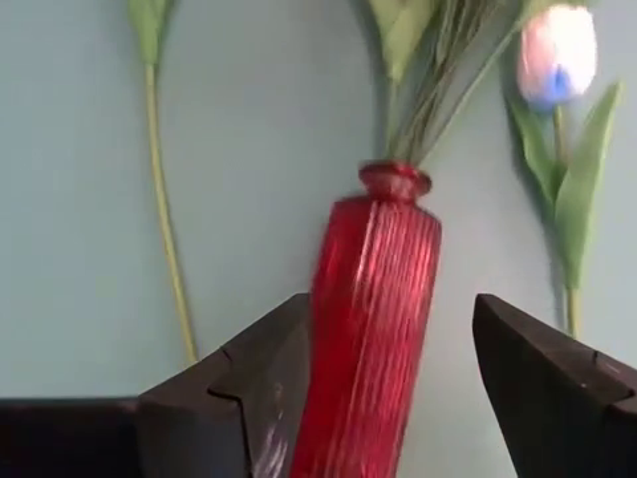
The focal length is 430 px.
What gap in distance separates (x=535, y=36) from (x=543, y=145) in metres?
0.052

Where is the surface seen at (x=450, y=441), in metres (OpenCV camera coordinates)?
(0.062, 0.095, 0.196)

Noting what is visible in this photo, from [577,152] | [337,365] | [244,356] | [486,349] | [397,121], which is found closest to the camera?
[244,356]

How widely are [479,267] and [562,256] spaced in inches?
1.61

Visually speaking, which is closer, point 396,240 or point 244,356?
point 244,356

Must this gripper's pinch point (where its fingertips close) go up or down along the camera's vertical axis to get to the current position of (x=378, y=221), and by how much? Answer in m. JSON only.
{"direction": "up", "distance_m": 0.026}

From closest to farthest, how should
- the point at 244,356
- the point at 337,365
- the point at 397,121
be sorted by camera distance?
1. the point at 244,356
2. the point at 337,365
3. the point at 397,121

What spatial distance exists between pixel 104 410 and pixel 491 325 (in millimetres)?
78

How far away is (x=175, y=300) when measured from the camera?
0.228 meters

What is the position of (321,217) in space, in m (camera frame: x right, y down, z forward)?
(0.002, -0.011, 0.225)

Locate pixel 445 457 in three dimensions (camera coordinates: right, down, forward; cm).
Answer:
(5.9, 10.2, 19.5)

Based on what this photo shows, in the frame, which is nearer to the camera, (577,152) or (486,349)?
(486,349)

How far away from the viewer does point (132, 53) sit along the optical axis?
25.9 centimetres

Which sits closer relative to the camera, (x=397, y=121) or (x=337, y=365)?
(x=337, y=365)

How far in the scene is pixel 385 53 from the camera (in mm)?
229

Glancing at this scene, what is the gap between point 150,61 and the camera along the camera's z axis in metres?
0.253

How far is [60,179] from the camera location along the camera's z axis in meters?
0.251

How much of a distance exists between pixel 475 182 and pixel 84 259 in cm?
21.2

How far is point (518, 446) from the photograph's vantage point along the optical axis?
0.081 metres

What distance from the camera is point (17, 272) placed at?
0.801 ft

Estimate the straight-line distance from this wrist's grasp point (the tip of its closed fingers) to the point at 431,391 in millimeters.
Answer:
113

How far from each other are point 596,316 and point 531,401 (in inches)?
6.05

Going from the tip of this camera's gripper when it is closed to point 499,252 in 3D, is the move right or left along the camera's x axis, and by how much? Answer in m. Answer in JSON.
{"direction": "right", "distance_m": 0.071}

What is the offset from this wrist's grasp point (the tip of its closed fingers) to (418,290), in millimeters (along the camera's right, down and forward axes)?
(19, 1, 55)

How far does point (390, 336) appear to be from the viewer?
0.509 ft

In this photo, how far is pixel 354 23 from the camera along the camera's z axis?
24.2cm
